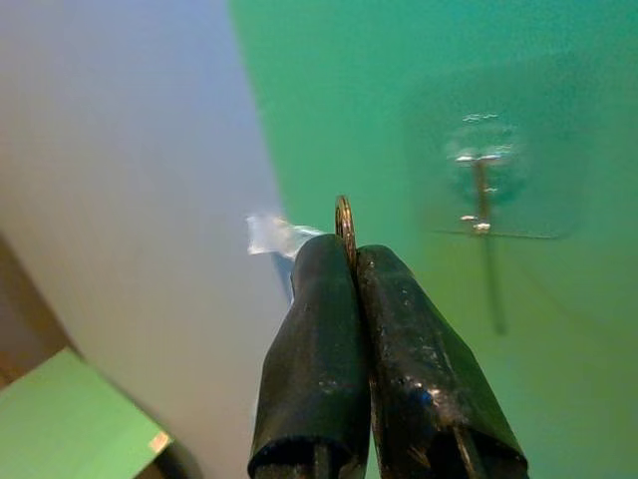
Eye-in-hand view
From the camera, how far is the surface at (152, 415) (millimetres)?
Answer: 679 mm
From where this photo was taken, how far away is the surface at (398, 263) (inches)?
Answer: 3.3 in
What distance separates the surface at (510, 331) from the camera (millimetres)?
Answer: 159 mm
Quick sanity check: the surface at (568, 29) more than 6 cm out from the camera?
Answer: yes
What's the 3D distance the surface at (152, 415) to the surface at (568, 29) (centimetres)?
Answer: 76.0 cm
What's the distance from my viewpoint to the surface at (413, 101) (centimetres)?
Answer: 14.0 cm
